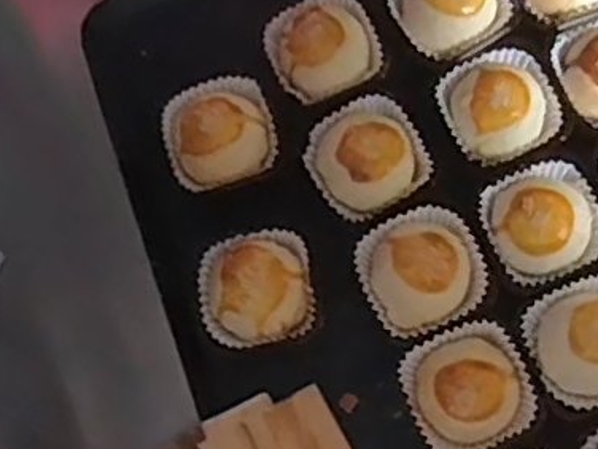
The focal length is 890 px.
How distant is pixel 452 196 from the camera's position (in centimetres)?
52.7

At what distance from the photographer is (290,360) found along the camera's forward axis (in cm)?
54.0

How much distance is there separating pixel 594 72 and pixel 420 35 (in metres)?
0.11

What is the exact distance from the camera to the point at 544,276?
0.51 metres

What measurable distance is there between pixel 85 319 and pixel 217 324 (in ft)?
1.32

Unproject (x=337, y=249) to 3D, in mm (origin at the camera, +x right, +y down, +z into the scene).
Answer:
(24, 15, 535)

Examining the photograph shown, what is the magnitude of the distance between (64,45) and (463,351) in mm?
442

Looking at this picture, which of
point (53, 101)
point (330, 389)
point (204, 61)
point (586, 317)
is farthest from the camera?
point (53, 101)

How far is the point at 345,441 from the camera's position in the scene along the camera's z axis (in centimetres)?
52.8

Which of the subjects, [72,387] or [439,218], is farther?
[72,387]

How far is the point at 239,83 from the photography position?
0.57 metres

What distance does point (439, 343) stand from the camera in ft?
1.66

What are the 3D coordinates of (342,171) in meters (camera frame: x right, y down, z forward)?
(0.026, -0.032, 0.530)

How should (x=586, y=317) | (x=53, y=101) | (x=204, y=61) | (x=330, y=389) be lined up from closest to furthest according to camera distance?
(x=586, y=317), (x=330, y=389), (x=204, y=61), (x=53, y=101)

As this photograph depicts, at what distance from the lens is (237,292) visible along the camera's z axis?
0.52m

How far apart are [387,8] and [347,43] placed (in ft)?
0.11

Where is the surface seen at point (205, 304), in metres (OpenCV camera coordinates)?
(-0.055, 0.048, 0.535)

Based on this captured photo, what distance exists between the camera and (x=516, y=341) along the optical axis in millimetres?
498

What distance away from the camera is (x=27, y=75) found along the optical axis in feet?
2.66

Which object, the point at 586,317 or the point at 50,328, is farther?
the point at 50,328

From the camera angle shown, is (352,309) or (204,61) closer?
(352,309)

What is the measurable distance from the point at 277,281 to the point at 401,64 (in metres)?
0.16

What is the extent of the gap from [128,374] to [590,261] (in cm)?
53.4
